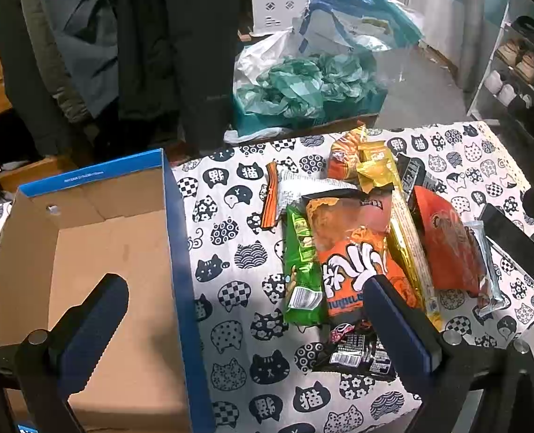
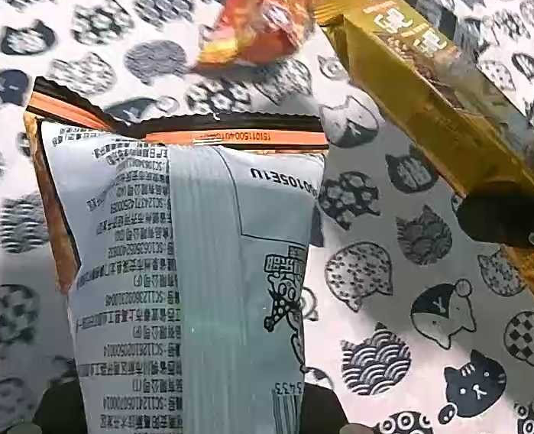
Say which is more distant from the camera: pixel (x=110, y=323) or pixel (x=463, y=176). pixel (x=463, y=176)
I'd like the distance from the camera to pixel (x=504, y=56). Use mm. 358
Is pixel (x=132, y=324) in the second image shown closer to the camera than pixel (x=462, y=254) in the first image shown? yes
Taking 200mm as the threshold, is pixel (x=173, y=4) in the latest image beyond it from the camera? yes
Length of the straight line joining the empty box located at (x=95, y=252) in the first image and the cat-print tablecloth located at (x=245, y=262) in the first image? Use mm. 218
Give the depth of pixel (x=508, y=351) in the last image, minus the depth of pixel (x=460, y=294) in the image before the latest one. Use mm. -85
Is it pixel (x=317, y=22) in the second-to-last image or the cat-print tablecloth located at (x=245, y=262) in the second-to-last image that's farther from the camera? pixel (x=317, y=22) in the second-to-last image
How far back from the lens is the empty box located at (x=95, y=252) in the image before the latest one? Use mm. 355
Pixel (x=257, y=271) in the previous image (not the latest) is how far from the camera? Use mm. 329
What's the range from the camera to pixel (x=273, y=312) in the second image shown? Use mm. 83
